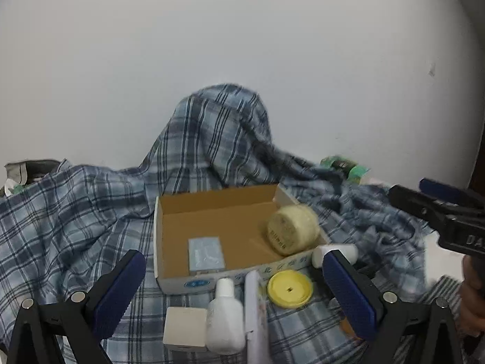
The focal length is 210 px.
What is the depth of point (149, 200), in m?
0.356
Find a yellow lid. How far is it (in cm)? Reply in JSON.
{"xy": [290, 289], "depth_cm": 25.0}
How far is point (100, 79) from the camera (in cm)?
35.9
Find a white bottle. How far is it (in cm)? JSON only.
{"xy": [224, 316], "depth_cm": 18.5}
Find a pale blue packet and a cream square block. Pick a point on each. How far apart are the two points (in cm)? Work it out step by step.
Pale blue packet: at (206, 253), depth ≈ 28.4 cm
Cream square block: at (185, 328), depth ≈ 18.3 cm
Offset in the image plane ≈ 5.7 cm
Depth offset = 28.4 - 18.3 = 10.1 cm
Total distance = √(offset in the image plane² + depth offset²) = √(5.7² + 10.1²) = 11.6 cm
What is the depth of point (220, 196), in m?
0.399
